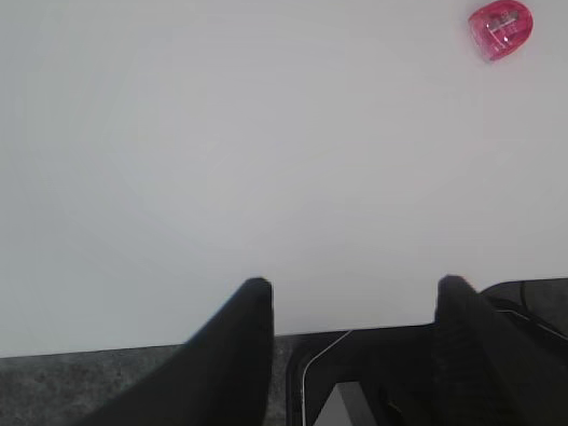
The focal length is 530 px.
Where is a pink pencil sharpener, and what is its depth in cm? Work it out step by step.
Pixel: (501, 25)
Endpoints: (476, 40), (531, 13)
Apparent size = √((531 - 476)² + (40 - 13)²) = 61 px
Actual size ≈ 4.1 cm
Distance from the camera = focal length · actual size / apparent size = 530 · 4.1 / 61 = 35.6 cm
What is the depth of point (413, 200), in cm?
35.9
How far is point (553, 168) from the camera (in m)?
0.376
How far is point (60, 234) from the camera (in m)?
0.325
